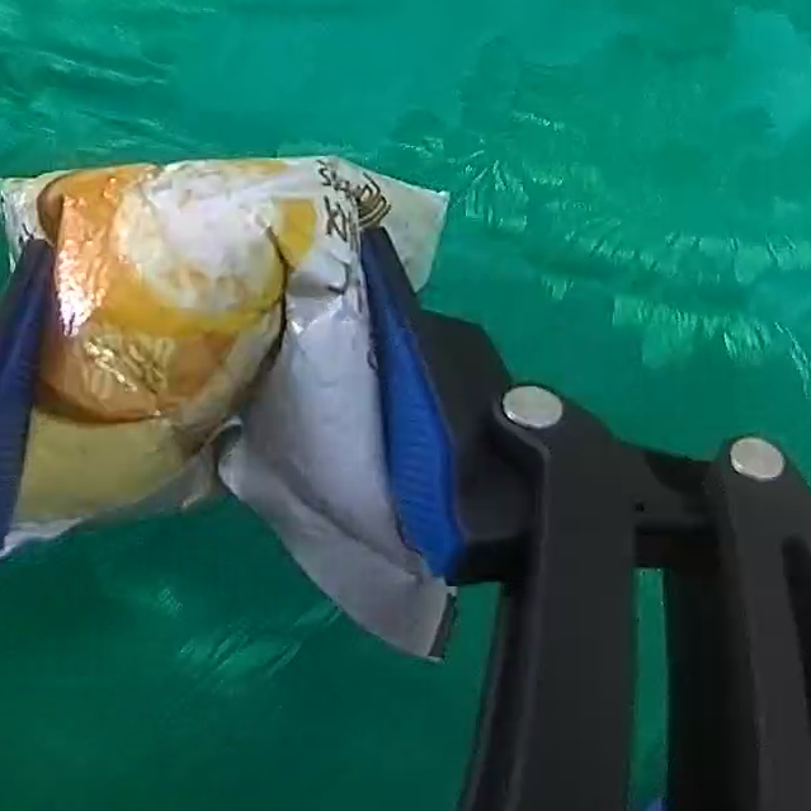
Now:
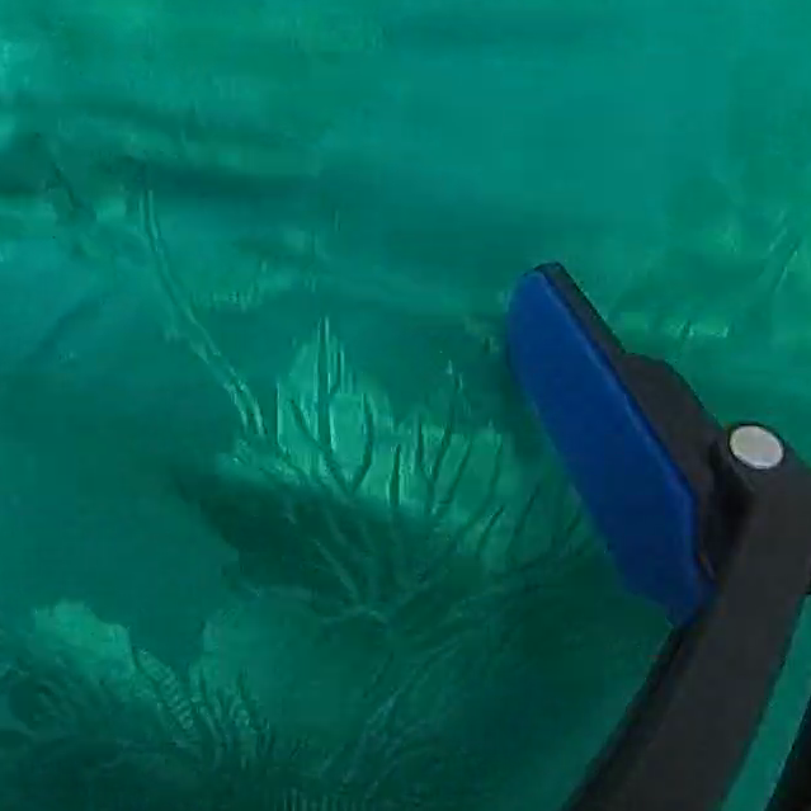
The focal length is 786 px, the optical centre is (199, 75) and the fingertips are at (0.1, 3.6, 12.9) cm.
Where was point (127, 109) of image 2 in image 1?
[59, 46]
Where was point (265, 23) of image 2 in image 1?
out of view
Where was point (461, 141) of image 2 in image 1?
[258, 73]
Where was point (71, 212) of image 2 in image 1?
[15, 100]
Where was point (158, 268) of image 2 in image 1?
[58, 131]
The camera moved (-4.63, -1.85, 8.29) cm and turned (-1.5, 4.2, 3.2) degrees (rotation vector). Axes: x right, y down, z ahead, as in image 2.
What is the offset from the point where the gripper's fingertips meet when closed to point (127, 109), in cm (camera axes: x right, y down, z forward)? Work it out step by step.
Match in image 1: (59, 46)
Lens distortion: small
Corrected for the turn = (59, 46) rotated by (1.5, -4.2, -3.2) degrees = (-4, 34)
Parallax in x = -4 - 127 = -131 px
Pixels from centre = -4 - 199 = -203 px
Depth = (focal length * move right - pixels from centre * move ahead) / parallax = (786 * (-4.63) - (-203) * 8.29) / (-131) = (-3639.18 - (-1682.87)) / (-131) = -1956.31 / (-131) = 14.9 cm
Right of the camera = (x - centre x) * depth / focal length = (127 - 199) * 14.9 / 786 = -1.4 cm
Down from the camera = (y - centre y) * depth / focal length = (109 - 75) * 14.9 / 786 = 0.6 cm
Offset = (right, down, depth) - fingertips = (-1.4, 0.6, 14.9) - (0.1, 3.6, 12.9) = (-1.5, -3.0, 2.0) cm
Between the fingers? no
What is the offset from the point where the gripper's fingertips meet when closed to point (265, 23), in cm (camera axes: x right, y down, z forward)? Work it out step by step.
Match in image 1: out of view, so can't triangulate
Estimated depth: about 15.9 cm
Right of the camera = (x - centre x) * depth / focal length = (265 - 199) * 15.9 / 786 = 1.3 cm
Down from the camera = (y - centre y) * depth / focal length = (23 - 75) * 15.9 / 786 = -1.1 cm
Offset = (right, down, depth) - fingertips = (1.3, -1.1, 15.9) - (0.1, 3.6, 12.9) = (1.2, -4.7, 3.0) cm
Between the fingers? no
